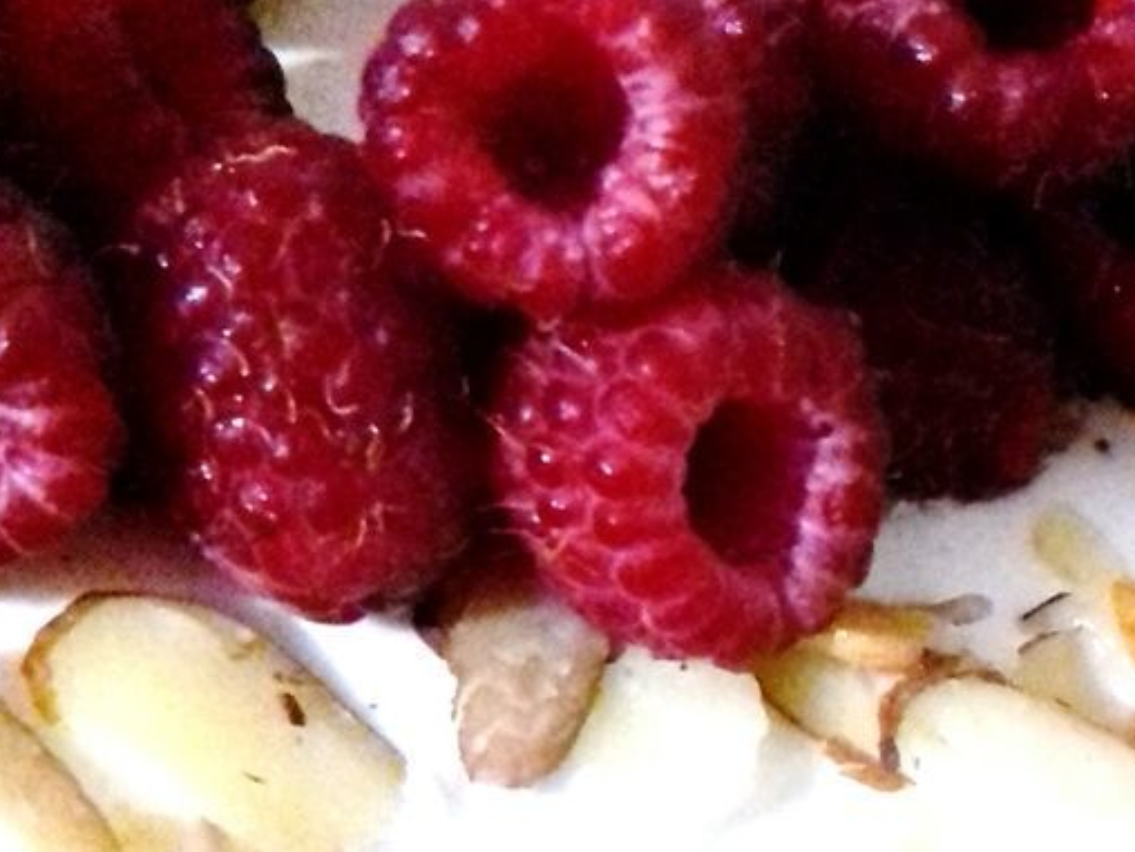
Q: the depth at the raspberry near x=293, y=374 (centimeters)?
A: 17.5
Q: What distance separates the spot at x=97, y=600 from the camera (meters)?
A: 0.179
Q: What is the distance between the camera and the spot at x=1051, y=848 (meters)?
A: 0.187
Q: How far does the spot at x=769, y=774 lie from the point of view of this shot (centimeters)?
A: 18.7
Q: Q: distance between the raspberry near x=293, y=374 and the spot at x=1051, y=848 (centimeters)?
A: 4.2
